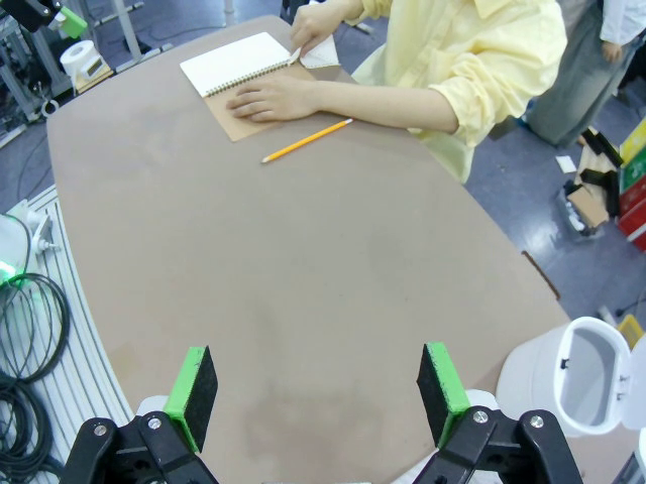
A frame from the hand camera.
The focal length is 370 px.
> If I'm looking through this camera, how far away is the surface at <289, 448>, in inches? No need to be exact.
16
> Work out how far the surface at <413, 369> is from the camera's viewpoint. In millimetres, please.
445
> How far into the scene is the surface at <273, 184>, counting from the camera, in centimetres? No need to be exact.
55
